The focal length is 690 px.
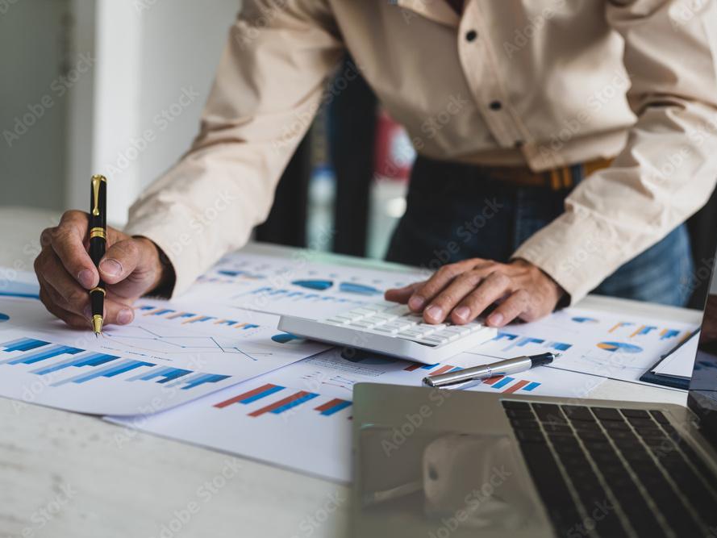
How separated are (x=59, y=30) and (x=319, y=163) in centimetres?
146

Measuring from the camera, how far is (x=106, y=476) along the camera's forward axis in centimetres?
44

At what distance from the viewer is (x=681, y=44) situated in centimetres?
103

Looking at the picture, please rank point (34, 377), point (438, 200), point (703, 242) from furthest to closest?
point (703, 242) → point (438, 200) → point (34, 377)

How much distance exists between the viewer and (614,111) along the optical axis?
4.04 feet

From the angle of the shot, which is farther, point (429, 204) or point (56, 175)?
point (56, 175)

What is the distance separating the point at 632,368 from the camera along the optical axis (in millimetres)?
757

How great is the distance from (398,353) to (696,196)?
641 mm

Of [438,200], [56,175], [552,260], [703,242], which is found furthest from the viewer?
[56,175]

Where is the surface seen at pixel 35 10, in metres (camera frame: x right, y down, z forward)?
(-1.57, -1.26, 3.35)

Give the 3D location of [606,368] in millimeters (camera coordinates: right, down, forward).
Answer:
(272, 109, 752)

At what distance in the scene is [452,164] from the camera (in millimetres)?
1408

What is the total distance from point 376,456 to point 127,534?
6.4 inches

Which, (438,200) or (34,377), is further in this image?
(438,200)

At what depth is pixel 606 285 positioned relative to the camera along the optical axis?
136 centimetres

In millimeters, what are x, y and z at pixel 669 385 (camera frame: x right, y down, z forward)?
(320, 120, 701)

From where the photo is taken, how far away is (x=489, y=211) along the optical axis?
1.37m

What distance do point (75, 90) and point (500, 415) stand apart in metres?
2.84

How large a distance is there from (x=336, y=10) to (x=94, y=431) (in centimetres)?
96

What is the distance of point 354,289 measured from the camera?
106 cm

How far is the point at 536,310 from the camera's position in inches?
36.4

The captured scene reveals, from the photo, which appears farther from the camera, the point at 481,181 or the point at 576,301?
the point at 481,181

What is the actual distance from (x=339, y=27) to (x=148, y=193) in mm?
483
